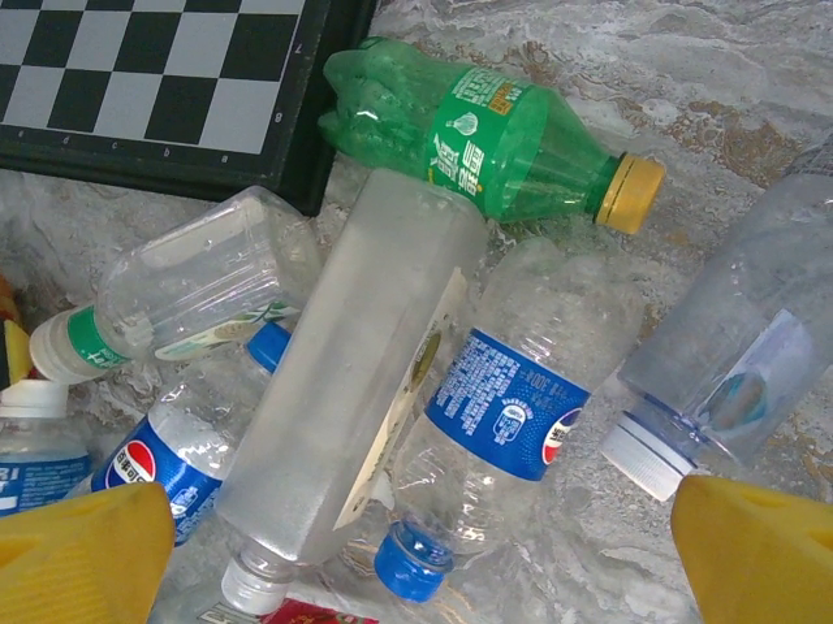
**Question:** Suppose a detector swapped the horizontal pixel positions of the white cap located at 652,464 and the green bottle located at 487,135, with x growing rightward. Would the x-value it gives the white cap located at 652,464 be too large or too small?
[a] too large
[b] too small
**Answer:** b

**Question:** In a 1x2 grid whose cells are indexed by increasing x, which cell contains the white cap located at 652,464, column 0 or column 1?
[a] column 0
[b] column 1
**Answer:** b

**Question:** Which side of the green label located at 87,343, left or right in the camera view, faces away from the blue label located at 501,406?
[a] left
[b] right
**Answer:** a

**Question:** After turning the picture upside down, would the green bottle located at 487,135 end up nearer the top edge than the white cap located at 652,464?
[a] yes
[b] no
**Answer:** b

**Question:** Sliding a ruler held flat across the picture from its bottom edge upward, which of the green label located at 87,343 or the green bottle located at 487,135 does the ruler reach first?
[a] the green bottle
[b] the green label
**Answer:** b

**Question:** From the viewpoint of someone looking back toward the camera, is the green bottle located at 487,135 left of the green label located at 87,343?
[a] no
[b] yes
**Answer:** b

